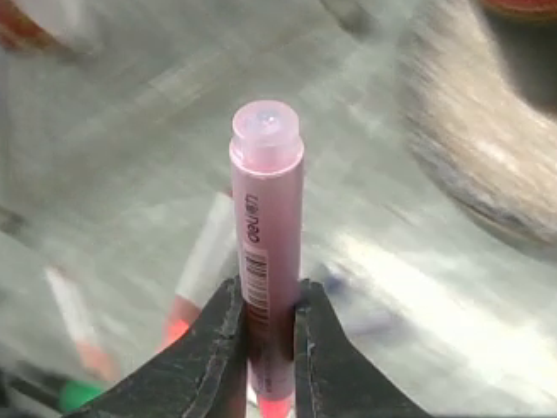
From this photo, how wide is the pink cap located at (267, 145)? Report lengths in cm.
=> 1.0 cm
